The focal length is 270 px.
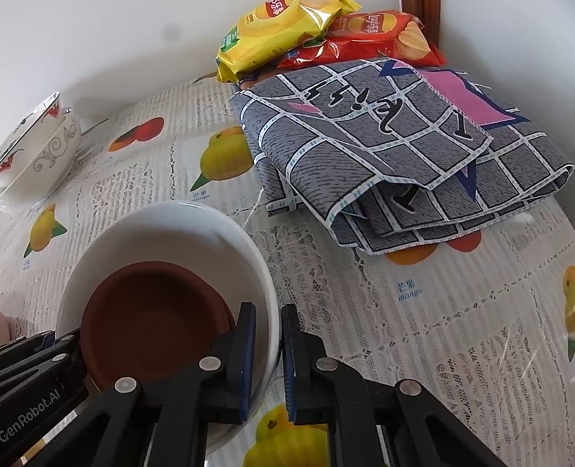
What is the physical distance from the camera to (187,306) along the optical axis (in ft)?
0.381

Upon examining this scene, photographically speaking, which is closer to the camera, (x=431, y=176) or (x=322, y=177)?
(x=322, y=177)

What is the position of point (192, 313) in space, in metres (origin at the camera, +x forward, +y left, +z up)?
(0.115, 0.043, -0.037)

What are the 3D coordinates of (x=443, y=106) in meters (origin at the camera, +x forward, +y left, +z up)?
(0.187, -0.135, 0.109)

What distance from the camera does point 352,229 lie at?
5.88 inches

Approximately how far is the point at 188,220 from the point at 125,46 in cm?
38.5

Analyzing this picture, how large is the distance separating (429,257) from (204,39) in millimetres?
422

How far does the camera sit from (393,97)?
0.656ft

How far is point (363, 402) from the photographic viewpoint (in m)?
0.060

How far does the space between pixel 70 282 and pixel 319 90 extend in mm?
228

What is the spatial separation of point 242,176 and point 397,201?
0.414 feet

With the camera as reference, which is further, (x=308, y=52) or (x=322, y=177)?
(x=308, y=52)

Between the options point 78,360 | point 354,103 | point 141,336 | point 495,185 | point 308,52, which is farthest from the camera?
point 308,52

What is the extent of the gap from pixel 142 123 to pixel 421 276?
365mm

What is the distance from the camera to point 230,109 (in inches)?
11.27

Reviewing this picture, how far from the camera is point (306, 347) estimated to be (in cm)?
8.8

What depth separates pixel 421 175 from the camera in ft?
0.526

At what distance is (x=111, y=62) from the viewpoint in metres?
0.300

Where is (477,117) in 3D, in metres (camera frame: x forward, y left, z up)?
(0.178, -0.166, 0.101)

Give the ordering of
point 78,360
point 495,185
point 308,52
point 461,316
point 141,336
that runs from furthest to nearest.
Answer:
point 308,52
point 495,185
point 461,316
point 141,336
point 78,360

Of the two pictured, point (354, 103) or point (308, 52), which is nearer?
point (354, 103)

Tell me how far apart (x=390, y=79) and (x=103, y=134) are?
393mm

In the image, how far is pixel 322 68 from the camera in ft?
0.712
